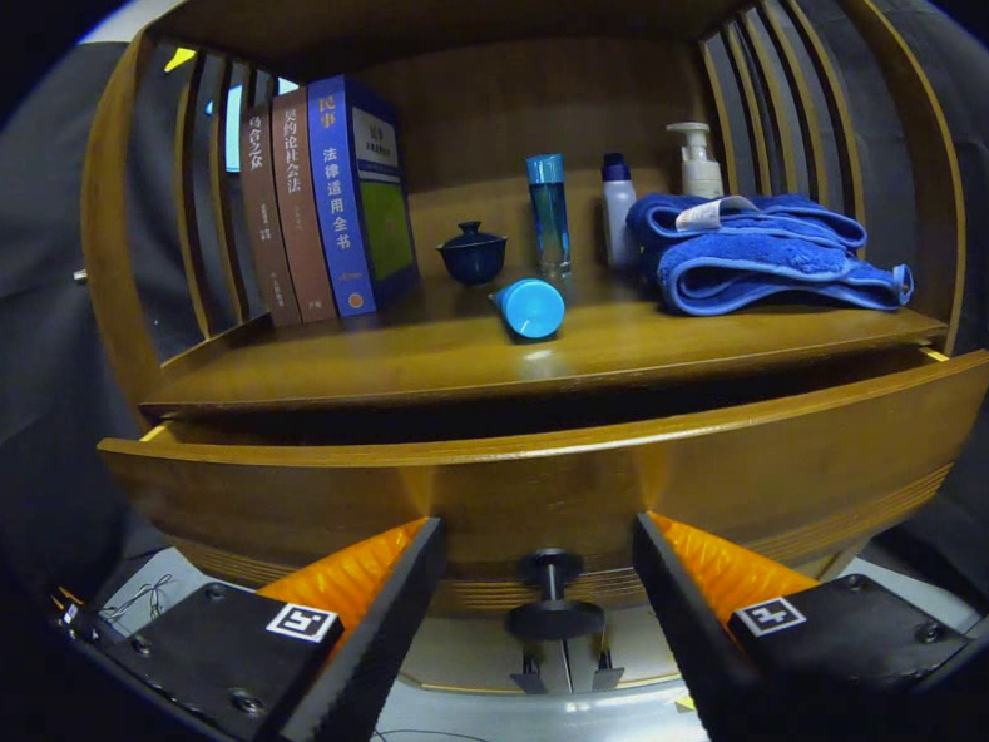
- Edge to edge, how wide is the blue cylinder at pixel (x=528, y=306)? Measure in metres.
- roughly 0.032 metres
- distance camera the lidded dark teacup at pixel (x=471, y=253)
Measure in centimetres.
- roughly 37.6 centimetres
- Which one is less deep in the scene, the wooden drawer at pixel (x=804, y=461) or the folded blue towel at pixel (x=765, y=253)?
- the wooden drawer
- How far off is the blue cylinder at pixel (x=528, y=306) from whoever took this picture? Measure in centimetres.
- roughly 20.7 centimetres
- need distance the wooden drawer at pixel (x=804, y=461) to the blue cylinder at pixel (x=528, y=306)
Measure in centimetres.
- roughly 15.2 centimetres
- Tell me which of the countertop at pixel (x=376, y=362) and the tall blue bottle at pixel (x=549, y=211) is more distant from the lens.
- the tall blue bottle
